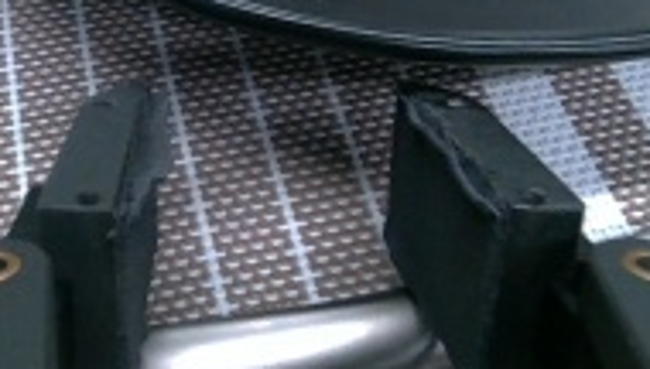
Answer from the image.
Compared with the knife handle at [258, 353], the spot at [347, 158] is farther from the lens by 0.9in.
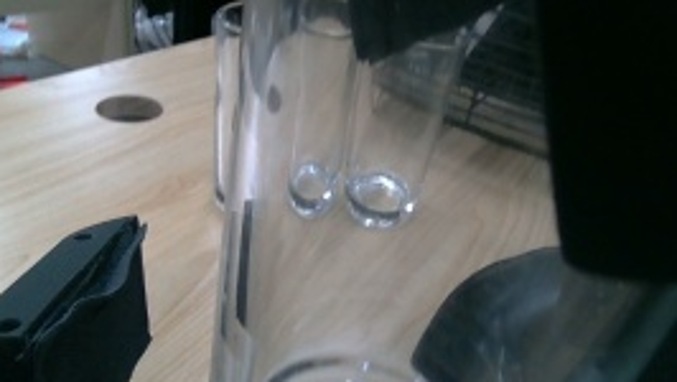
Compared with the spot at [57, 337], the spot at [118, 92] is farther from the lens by 14.4in.
